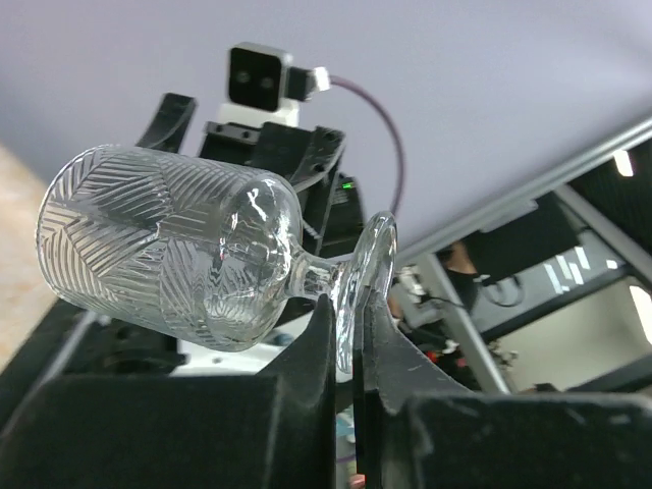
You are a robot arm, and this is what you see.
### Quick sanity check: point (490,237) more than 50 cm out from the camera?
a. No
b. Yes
b.

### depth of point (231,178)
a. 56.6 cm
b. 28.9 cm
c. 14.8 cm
c.

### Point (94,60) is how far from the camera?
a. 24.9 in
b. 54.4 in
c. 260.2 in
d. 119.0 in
a.

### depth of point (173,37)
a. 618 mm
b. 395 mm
a.

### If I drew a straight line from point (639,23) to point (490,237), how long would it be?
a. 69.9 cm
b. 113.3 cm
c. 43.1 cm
c.

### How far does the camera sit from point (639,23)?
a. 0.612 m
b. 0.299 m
a.

